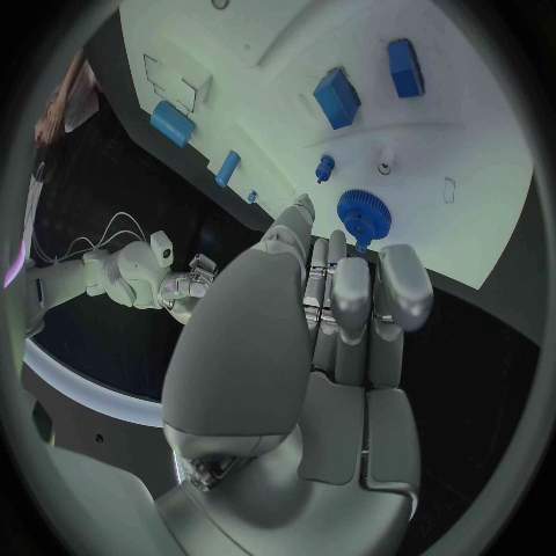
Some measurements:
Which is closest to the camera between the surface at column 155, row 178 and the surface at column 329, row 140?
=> The surface at column 329, row 140
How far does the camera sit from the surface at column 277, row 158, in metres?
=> 0.159 metres
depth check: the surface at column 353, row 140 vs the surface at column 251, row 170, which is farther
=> The surface at column 251, row 170
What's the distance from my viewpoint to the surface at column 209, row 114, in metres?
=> 0.132 metres
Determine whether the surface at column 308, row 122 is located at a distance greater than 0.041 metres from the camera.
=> Yes
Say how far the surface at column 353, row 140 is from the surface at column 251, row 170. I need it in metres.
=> 0.142 metres
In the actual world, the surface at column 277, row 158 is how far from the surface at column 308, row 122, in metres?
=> 0.074 metres
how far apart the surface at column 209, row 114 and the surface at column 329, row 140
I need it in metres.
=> 0.139 metres
